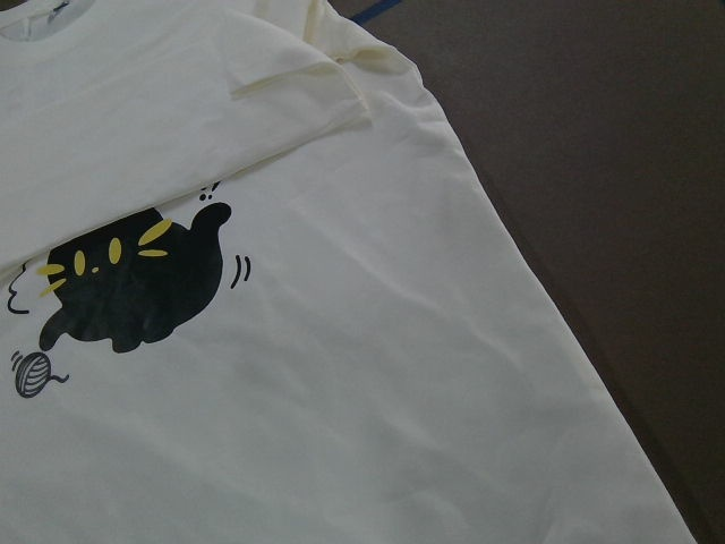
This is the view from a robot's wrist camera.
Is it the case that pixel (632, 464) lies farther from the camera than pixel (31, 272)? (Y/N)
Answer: N.
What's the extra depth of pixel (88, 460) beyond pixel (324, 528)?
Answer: 5.5 cm.
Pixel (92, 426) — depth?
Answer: 32.8 cm.
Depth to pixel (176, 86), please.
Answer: 39.5 cm.
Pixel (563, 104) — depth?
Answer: 30.0 cm.
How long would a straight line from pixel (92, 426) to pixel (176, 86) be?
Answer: 24.8 cm.
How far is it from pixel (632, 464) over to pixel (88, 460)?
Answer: 30.4 cm.
